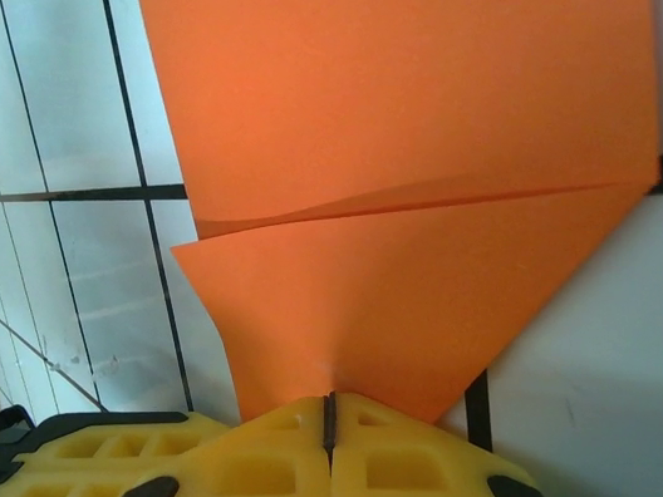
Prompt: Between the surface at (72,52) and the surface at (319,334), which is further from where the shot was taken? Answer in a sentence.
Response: The surface at (72,52) is deeper.

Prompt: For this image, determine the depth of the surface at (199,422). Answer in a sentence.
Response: I'd estimate 5.1 in.

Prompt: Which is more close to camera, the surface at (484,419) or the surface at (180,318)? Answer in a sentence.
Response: The surface at (484,419) is in front.

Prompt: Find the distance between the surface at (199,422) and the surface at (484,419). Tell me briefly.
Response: Roughly 3.2 in in a straight line.

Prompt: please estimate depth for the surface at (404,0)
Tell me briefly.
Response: Approximately 2.6 in.

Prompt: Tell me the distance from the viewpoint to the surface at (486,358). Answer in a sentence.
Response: The camera is 2.7 in from the surface at (486,358).

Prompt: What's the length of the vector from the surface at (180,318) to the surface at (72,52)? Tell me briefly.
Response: Just about 3.6 in.

